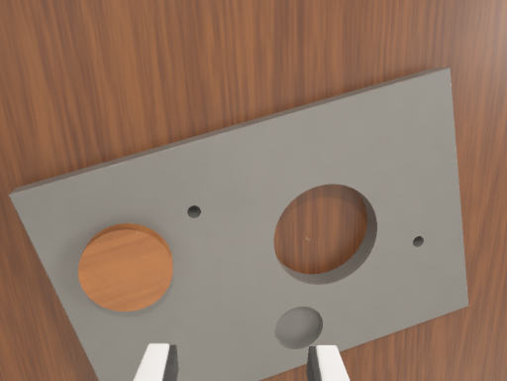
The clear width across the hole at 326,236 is 5 cm.
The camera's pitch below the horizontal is 69 degrees.
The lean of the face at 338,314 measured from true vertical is 90 degrees.
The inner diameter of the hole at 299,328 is 2 cm.
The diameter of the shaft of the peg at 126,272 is 3 cm.
